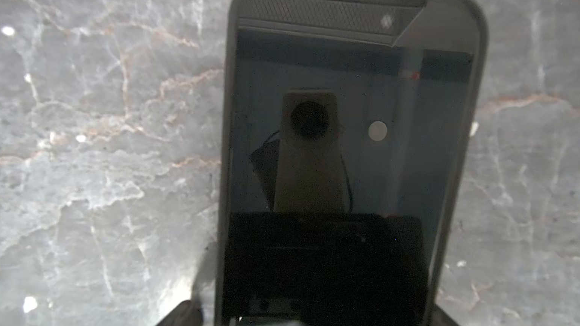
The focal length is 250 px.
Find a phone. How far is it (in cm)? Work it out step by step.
Pixel: (356, 58)
Endpoints: (221, 179), (456, 195)
Size in pixels = √((456 − 221)² + (195 − 179)²) = 236 px
Physical size ≈ 8.1 cm
Distance from the camera = focal length × physical size ÷ size in pixels = 250 × 8.1 ÷ 236 = 8.6 cm
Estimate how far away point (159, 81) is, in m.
0.081
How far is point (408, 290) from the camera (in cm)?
9.2
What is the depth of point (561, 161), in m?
0.087
